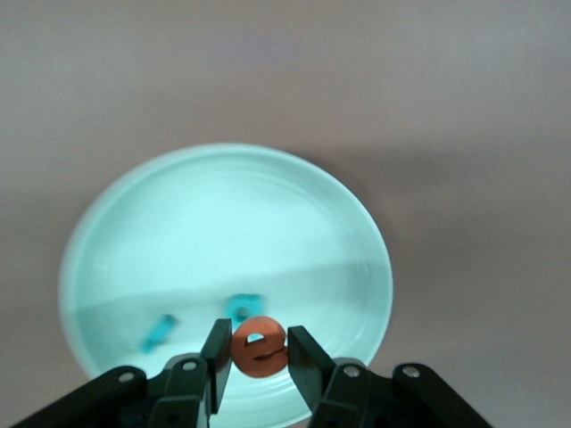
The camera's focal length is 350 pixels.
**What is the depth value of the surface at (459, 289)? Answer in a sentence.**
The camera is 25.1cm from the surface at (459, 289).

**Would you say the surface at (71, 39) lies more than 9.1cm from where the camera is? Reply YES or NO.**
YES.

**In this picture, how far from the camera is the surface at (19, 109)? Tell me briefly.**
Maybe 19.3cm.

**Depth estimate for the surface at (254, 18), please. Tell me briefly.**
Estimated at 19.3cm.

